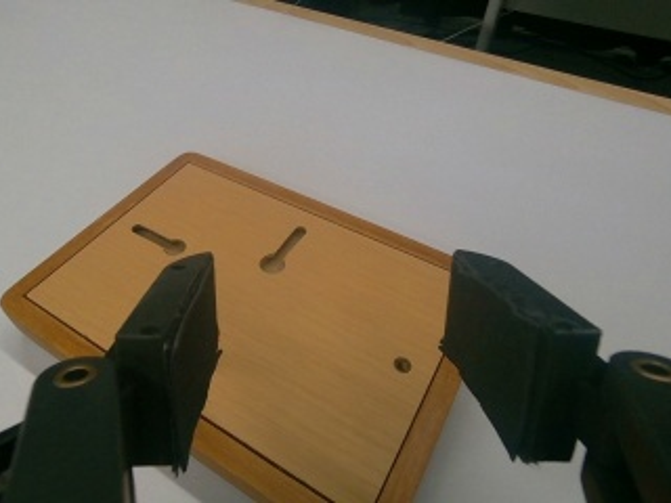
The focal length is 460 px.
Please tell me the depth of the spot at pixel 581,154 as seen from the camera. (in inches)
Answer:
12in
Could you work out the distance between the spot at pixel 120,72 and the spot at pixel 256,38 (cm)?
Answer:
12cm
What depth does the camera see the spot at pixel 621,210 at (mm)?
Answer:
268mm
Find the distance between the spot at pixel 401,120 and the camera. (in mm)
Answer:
312mm
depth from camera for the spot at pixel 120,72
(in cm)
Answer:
33cm
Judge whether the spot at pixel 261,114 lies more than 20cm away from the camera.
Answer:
yes
